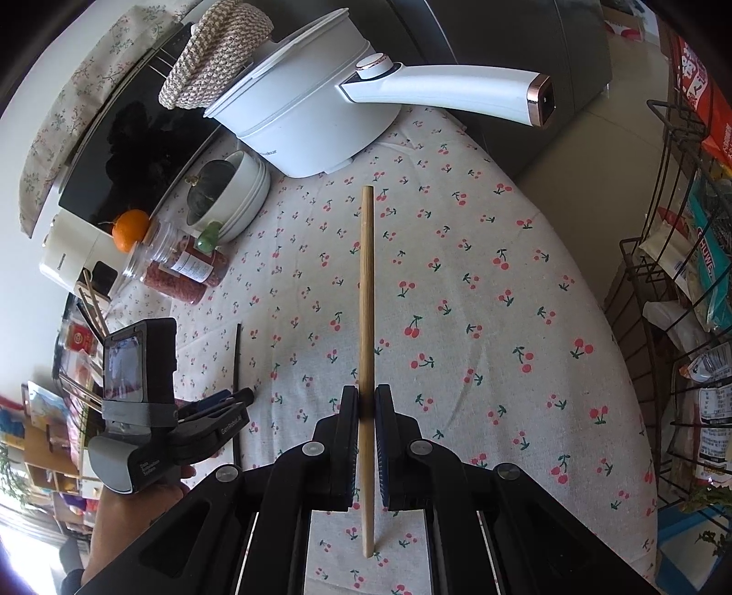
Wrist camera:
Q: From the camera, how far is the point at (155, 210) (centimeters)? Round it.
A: Roughly 44 cm from the viewpoint.
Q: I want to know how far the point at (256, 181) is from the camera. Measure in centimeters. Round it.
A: Looks like 36 cm.
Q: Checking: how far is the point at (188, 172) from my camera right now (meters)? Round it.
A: It's 0.46 m away.
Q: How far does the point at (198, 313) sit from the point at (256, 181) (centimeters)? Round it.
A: I get 23 cm.
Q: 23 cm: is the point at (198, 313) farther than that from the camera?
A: Yep
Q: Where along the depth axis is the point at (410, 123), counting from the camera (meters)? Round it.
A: Its depth is about 0.30 m.
